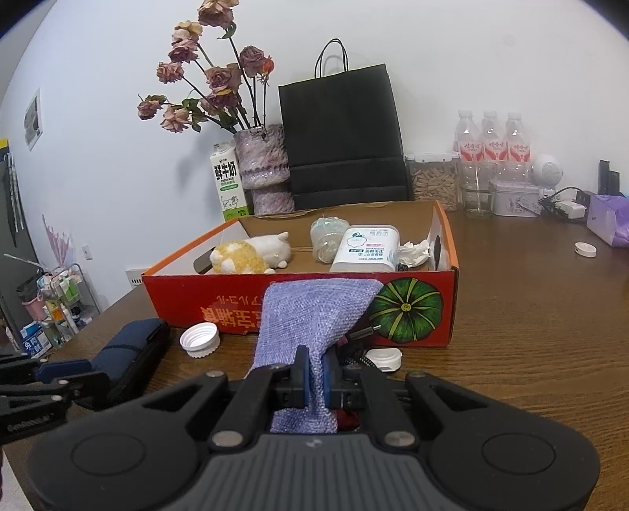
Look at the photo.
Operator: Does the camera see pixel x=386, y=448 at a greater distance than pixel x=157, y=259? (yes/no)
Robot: no
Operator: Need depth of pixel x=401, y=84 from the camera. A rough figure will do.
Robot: 0.56 m
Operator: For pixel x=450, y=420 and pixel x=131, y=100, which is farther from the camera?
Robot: pixel x=131, y=100
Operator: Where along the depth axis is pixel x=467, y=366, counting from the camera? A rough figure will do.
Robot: 0.20 m
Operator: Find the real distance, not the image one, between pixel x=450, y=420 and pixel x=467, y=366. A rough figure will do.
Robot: 0.17 m
